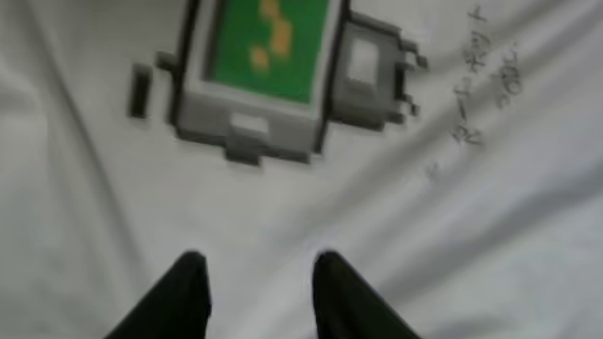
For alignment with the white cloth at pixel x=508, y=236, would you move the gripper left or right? right
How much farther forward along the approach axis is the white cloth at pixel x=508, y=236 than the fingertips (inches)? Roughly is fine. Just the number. 6
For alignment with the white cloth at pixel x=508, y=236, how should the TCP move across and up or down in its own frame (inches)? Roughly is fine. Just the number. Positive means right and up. (6, -5)
